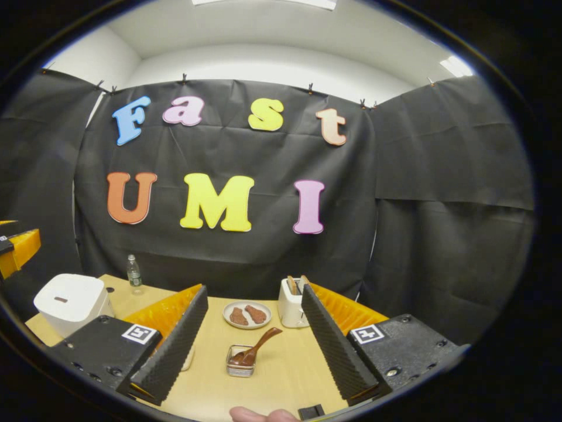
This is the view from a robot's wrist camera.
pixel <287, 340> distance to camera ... 51.7 centimeters
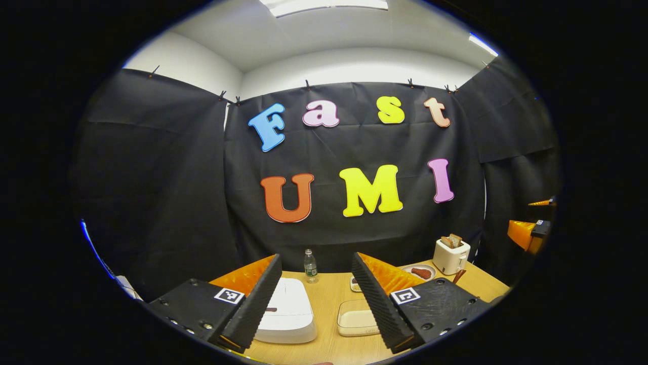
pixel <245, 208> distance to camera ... 87.3 centimeters
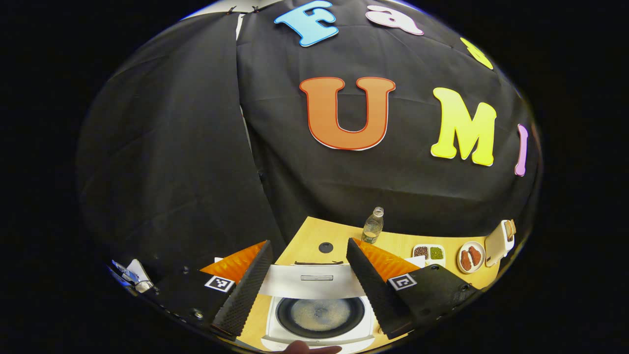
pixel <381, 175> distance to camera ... 51.8 centimeters
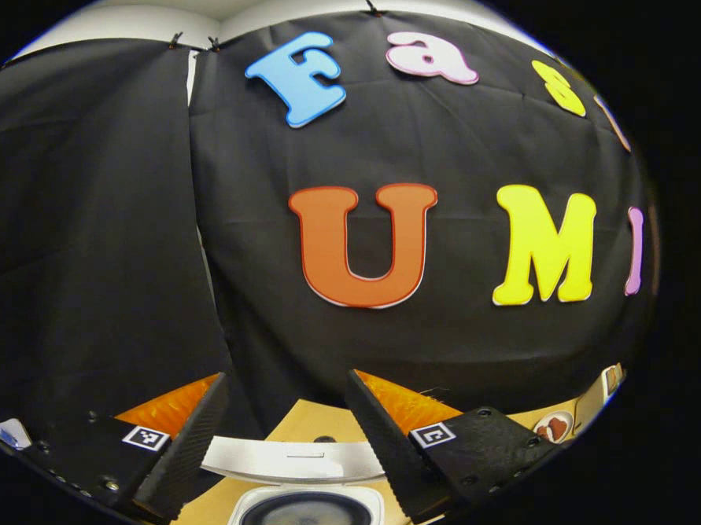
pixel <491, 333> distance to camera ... 49.6 centimeters
